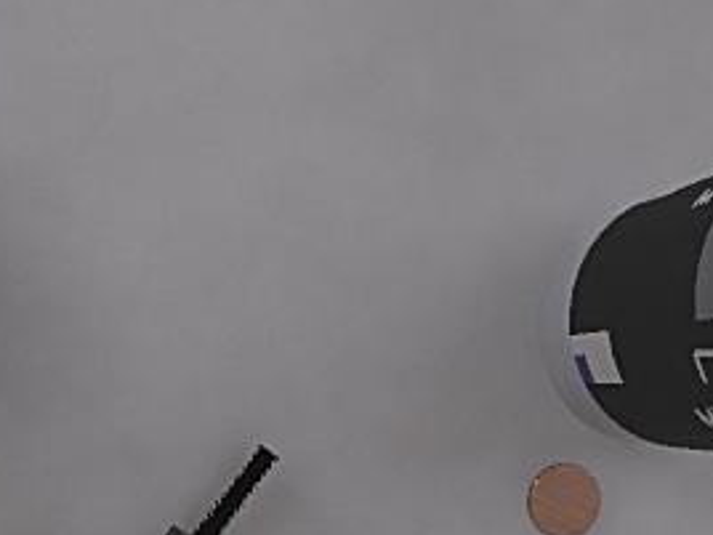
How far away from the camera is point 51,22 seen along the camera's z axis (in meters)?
0.189

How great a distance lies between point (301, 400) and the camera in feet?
0.632

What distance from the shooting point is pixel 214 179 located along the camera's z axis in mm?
194

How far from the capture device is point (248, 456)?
18.7 cm

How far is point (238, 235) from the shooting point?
0.637 feet

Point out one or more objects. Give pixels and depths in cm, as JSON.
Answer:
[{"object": "coin", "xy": [565, 501], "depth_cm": 20.5}, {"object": "bolt", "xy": [211, 525], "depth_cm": 17.4}]

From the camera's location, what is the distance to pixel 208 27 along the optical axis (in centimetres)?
19.9

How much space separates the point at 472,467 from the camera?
202 mm
